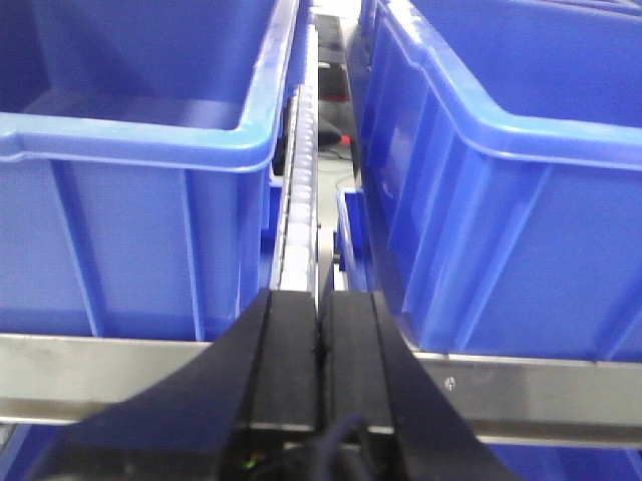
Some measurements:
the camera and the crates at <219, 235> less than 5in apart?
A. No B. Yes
A
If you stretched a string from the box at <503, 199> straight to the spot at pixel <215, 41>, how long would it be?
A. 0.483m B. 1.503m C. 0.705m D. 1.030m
A
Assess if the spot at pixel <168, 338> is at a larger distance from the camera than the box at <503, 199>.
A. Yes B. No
A
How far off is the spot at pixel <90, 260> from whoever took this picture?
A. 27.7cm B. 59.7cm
A
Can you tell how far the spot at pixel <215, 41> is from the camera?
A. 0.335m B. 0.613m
B
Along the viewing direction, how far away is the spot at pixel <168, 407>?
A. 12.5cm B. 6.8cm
B
